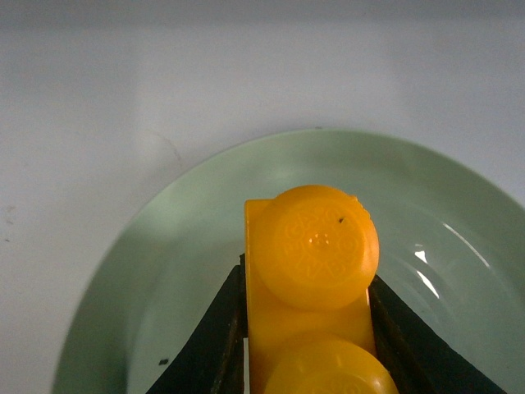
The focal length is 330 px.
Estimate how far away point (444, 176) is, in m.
0.14
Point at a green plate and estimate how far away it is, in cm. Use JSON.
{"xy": [451, 231], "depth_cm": 13.7}
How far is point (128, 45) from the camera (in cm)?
17.6
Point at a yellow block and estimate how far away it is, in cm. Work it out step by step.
Position in the image: (312, 244)
Edges: (247, 293), (366, 289)
Apparent size = sqrt((366 - 247)^2 + (293 - 289)^2) = 119 px
Physical size: about 2.7 cm
Depth = focal length * physical size / apparent size = 330 * 2.7 / 119 = 7.5 cm
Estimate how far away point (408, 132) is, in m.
0.17
